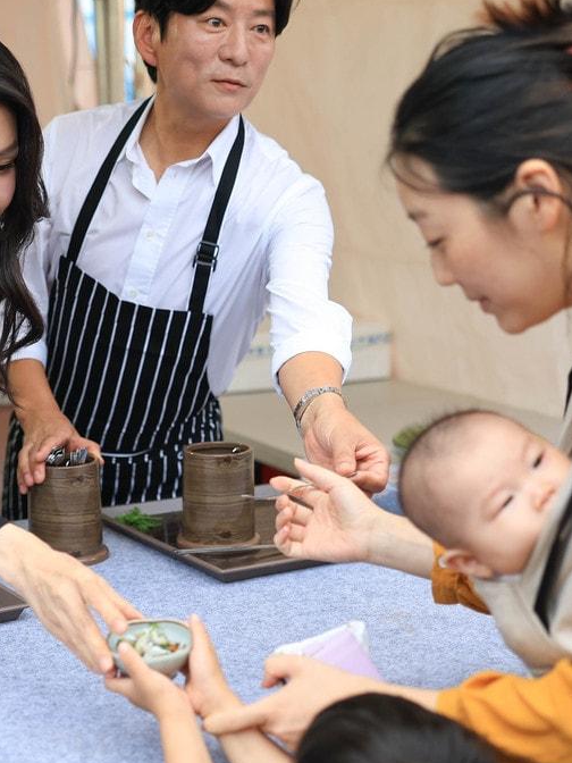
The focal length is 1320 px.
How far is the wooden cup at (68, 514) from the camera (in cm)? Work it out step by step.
Opposite edges: (82, 450), (82, 563)
Real size ≈ 16.8 cm
Apparent size = 563 - 450 = 113 px
Distance = focal length · real size / apparent size = 1320 · 16.8 / 113 = 196.2 cm
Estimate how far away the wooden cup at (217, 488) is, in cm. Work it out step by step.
Opposite edges: (217, 441), (217, 547)
Real size ≈ 16.0 cm
Apparent size = 547 - 441 = 106 px
Distance = focal length · real size / apparent size = 1320 · 16.0 / 106 = 199.2 cm
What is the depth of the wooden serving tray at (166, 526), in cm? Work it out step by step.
Opposite edges: (103, 515), (320, 564)
Real size ≈ 33.3 cm
Apparent size = √((320 - 103)² + (564 - 515)²) = 222 px
Distance = focal length · real size / apparent size = 1320 · 33.3 / 222 = 198.0 cm
